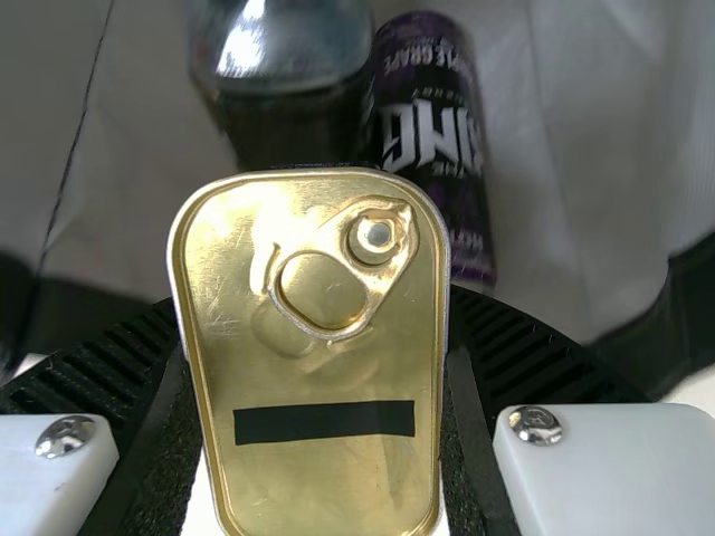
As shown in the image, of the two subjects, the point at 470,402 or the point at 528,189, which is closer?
the point at 470,402

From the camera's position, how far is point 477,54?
280 millimetres

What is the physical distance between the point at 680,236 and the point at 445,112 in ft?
0.484

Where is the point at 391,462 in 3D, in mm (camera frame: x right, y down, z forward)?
(7, 42, 94)

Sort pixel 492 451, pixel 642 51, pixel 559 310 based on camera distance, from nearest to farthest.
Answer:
pixel 492 451 < pixel 559 310 < pixel 642 51

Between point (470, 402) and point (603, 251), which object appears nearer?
point (470, 402)

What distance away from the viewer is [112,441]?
0.065 m

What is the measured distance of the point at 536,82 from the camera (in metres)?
0.270

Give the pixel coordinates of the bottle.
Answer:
(286,118)

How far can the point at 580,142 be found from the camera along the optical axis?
0.838 feet

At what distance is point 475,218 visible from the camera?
186 millimetres

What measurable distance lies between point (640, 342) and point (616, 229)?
2.42 inches

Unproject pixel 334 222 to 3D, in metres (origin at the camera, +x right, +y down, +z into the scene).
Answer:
(-0.004, -0.008, 0.083)

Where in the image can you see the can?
(432, 145)

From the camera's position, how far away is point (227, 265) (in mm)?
84

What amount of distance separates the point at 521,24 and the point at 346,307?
0.280m

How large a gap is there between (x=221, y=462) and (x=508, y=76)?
27.2 cm

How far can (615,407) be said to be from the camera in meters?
0.065

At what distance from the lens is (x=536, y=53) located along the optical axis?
0.905 feet
